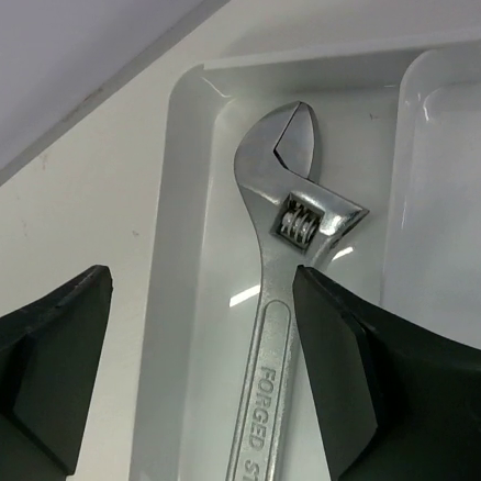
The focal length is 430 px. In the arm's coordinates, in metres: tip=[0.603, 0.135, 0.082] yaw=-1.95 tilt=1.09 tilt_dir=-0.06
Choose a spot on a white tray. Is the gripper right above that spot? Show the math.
White tray: at (205, 255)
Spot straight below the gripper: (272, 276)
Error right in the picture ≈ -0.039 m
Error up in the picture ≈ 0.011 m
Picture right, in the arm's axes = (cos(yaw), sin(yaw)) = (cos(-1.95), sin(-1.95)) = (-0.370, -0.929)
Picture up, in the arm's axes = (-sin(yaw), cos(yaw)) = (0.929, -0.370)
Move = error right * picture right + error up * picture up = -0.039 * (-0.370, -0.929) + 0.011 * (0.929, -0.370) = (0.025, 0.032) m
New position = tip + move = (0.603, 0.135) + (0.025, 0.032) = (0.628, 0.167) m
Length of the move = sqrt(0.025^2 + 0.032^2) = 0.041 m
Lined up (within 0.02 m)? 0.041 >= 0.02, so no
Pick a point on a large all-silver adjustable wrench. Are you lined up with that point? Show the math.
Large all-silver adjustable wrench: at (300, 217)
Spot straight below the gripper: (272, 276)
Error right in the picture ≈ 0.016 m
Error up in the picture ≈ 0.026 m
Picture right, in the arm's axes = (cos(yaw), sin(yaw)) = (cos(-1.95), sin(-1.95)) = (-0.370, -0.929)
Picture up, in the arm's axes = (-sin(yaw), cos(yaw)) = (0.929, -0.370)
Move = error right * picture right + error up * picture up = 0.016 * (-0.370, -0.929) + 0.026 * (0.929, -0.370) = (0.018, -0.024) m
New position = tip + move = (0.603, 0.135) + (0.018, -0.024) = (0.621, 0.111) m
Length of the move = sqrt(0.018^2 + (-0.024)^2) = 0.030 m
Lined up (within 0.02 m)? 0.030 >= 0.02, so no
